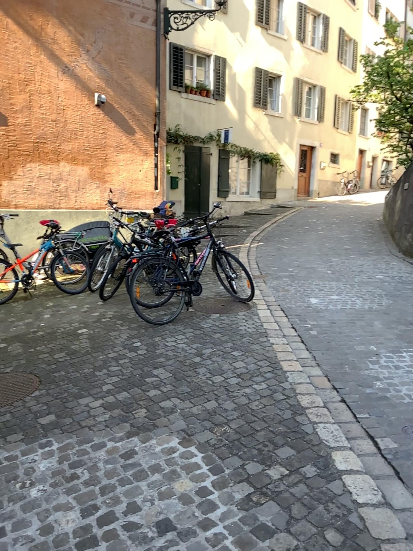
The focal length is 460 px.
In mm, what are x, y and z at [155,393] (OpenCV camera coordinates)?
(-365, 833, 3199)

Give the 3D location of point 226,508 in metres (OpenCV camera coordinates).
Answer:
(0.08, 1.04, 2.05)

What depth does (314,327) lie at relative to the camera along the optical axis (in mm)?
4559

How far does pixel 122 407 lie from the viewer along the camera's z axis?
120 inches

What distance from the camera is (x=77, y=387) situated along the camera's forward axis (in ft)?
11.1

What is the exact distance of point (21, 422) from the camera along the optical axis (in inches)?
116

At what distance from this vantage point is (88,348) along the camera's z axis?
4164 mm

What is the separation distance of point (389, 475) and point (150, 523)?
3.87ft

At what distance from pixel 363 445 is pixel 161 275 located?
2842 mm

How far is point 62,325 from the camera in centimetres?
488

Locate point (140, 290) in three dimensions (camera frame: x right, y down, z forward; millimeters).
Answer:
(-699, 173, 4762)

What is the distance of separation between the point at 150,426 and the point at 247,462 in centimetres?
69

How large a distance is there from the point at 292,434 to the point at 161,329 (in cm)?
224

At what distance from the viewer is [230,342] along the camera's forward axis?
4.15 meters

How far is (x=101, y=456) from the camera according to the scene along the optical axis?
2.50m

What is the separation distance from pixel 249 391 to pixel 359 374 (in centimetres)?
91

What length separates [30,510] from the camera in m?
2.13

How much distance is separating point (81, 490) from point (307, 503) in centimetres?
107
